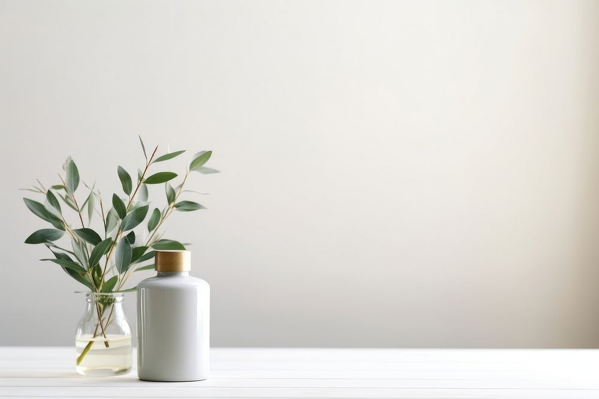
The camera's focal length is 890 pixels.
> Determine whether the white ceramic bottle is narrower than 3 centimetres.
No
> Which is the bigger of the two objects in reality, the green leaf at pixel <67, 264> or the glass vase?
The glass vase
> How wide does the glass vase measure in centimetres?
6.5 centimetres
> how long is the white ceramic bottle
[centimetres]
14.6 centimetres
